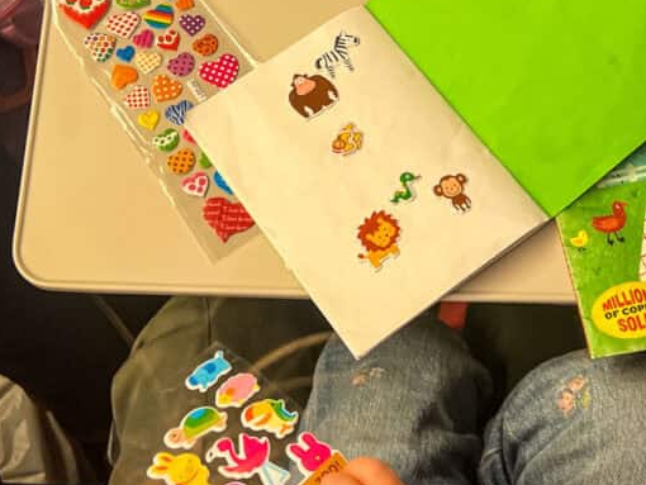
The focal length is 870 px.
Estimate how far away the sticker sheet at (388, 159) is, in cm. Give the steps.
Edges: (276, 54), (452, 292)
Real size ≈ 19.3 cm
Size in pixels = sqrt((452 - 276)^2 + (292 - 54)^2) = 296 px
Depth = focal length * real size / size in pixels = 870 * 19.3 / 296 = 56.7 cm
